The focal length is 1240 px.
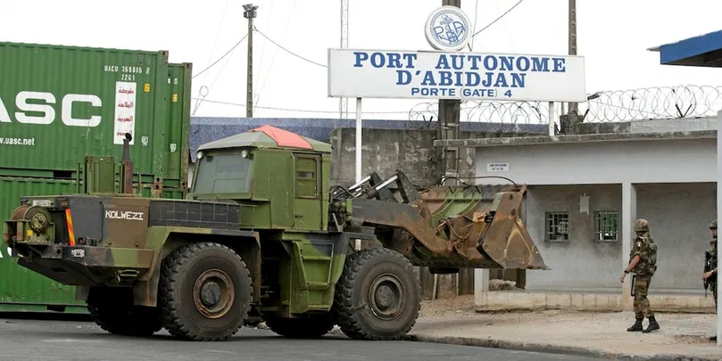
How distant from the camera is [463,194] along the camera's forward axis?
62.3 feet

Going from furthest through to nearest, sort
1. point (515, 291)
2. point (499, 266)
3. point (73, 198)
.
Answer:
point (515, 291) → point (499, 266) → point (73, 198)

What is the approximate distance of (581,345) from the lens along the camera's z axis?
49.6 feet

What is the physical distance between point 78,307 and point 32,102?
3.42m

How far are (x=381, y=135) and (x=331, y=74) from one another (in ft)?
9.44

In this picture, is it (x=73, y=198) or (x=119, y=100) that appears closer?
(x=73, y=198)

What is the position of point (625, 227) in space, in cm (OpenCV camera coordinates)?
(435, 78, 2034)

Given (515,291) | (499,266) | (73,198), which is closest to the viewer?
(73,198)

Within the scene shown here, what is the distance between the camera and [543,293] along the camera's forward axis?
824 inches

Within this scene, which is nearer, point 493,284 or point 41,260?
point 41,260

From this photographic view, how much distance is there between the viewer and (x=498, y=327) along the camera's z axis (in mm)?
18438

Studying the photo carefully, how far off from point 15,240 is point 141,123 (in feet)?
20.1

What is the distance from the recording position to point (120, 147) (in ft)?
67.4

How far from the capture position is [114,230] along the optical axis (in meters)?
14.7

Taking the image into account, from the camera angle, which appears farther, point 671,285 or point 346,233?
point 671,285

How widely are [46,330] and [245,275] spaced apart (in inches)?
144

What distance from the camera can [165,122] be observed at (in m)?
20.7

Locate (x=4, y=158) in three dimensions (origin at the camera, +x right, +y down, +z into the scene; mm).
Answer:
(-5729, -359, 19875)

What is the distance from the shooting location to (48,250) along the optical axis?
47.3 ft

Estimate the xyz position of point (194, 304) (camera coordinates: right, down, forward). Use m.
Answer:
(-2.03, 1.51, 15.02)

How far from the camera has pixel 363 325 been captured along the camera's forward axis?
16500mm

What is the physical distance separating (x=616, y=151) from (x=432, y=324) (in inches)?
171

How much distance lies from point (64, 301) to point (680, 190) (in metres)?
10.7
